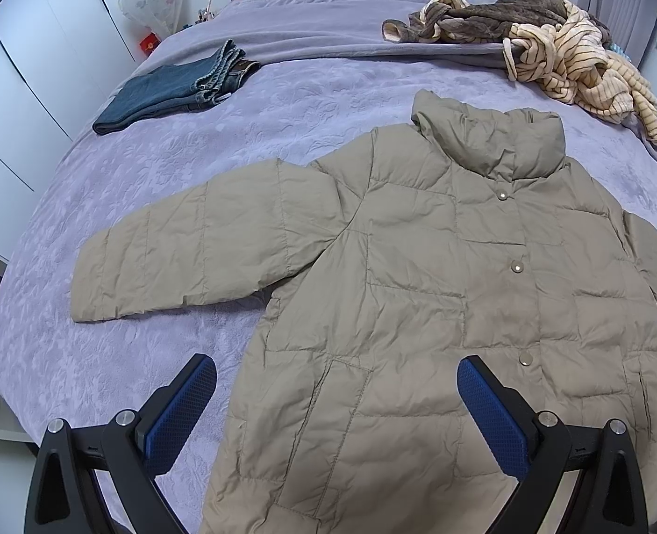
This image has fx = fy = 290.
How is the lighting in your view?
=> Bright and fairly even.
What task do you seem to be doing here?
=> I seem to be folding clothes on a bed.
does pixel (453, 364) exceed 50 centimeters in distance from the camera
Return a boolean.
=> False
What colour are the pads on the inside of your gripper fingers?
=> The pads are dark blue.
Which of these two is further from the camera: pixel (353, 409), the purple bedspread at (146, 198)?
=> The purple bedspread at (146, 198)
